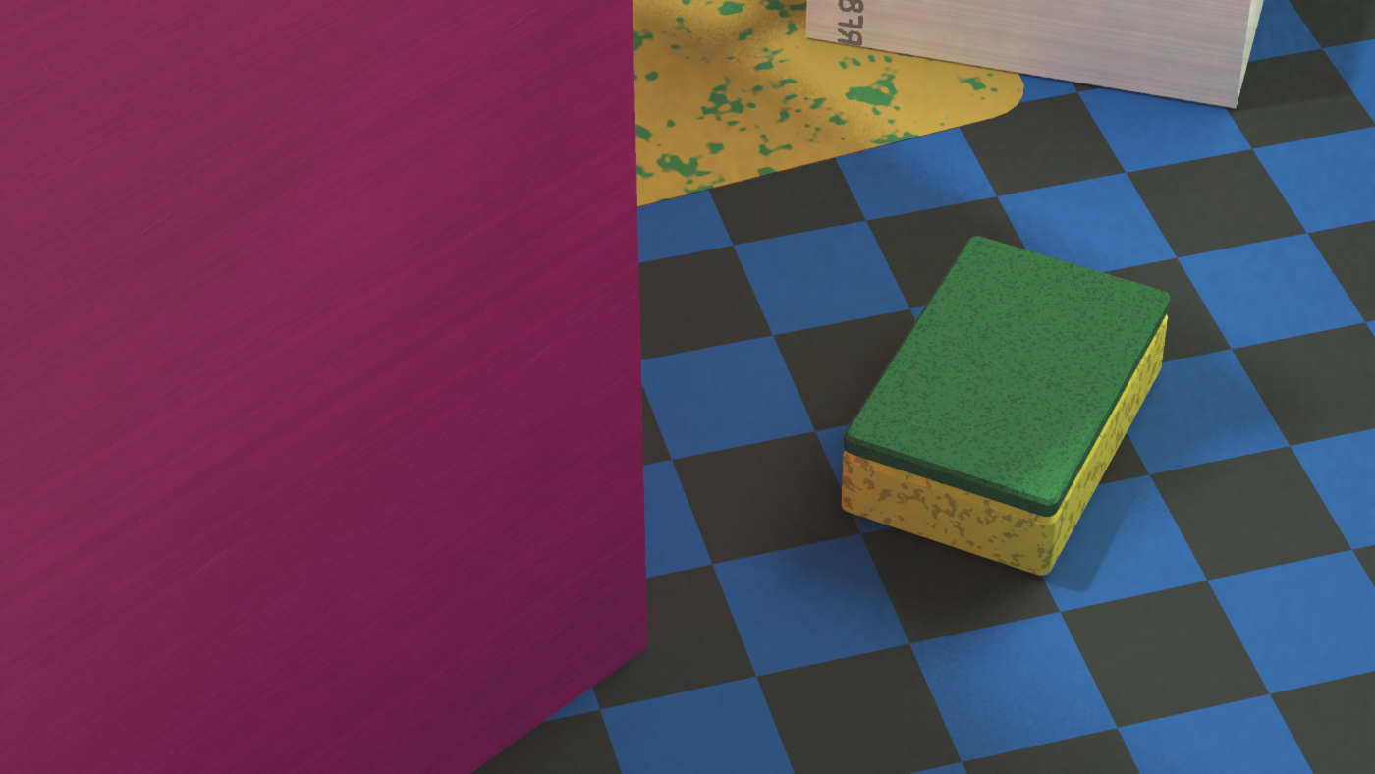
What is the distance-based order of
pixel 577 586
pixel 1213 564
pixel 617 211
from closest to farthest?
1. pixel 617 211
2. pixel 577 586
3. pixel 1213 564

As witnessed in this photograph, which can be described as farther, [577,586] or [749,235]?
[749,235]

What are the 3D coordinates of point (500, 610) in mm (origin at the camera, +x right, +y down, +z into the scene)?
(-43, 51, 713)

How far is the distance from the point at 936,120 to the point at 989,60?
0.098 ft

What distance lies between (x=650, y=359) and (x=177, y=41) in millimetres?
310

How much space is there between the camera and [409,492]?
2.183ft

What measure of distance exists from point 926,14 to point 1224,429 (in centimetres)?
17.6

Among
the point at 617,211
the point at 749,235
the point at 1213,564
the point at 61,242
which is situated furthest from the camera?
the point at 749,235

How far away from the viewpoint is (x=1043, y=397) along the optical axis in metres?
0.792

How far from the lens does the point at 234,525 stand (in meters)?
0.629

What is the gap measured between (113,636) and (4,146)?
0.125 meters

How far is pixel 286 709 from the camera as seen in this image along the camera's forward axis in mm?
673

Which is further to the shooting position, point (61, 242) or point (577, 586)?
point (577, 586)

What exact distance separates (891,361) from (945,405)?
2.1 centimetres

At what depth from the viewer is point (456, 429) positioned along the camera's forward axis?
2.185 ft

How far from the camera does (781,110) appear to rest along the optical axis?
0.923 m

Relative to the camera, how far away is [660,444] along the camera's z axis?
0.820m

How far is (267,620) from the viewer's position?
2.141 ft

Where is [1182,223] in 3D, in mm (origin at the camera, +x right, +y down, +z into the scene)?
(140, -46, 884)

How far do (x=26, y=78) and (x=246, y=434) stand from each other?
11.0 cm

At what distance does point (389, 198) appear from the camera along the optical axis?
2.008 feet

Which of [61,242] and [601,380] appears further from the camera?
[601,380]

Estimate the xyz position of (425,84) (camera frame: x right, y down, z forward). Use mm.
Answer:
(-50, -58, 603)
